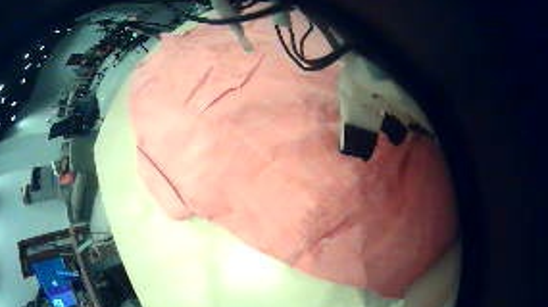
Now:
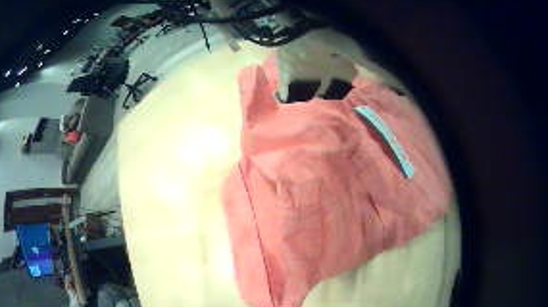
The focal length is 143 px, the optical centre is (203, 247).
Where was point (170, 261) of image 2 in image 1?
[139, 233]
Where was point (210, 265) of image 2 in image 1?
[161, 218]
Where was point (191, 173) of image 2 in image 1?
[135, 156]
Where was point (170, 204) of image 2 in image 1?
[129, 186]
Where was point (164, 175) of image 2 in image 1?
[122, 168]
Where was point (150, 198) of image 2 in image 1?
[119, 190]
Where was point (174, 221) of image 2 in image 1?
[133, 198]
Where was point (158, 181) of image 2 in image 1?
[120, 174]
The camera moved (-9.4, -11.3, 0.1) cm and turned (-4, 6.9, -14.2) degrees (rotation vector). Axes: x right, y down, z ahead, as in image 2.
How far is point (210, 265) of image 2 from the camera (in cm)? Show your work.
In image 1: (161, 218)
Lens distortion: small
Corrected for the turn = (161, 218) rotated by (4, -6.9, 14.2) degrees = (151, 194)
Disparity in y = 194 - 265 = -71 px
Pixels from centre = 194 - 247 = -53 px
Depth = (focal length * move down - pixels from centre * move ahead) / disparity = (143 * (-11.3) - (-53) * 0.1) / (-71) = (-1615.9 - (-5.3)) / (-71) = -1610.6 / (-71) = 22.7 cm
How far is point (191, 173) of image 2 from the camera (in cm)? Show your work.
In image 1: (135, 156)
Lens distortion: too large to triangulate
Depth by eye: about 21.2 cm
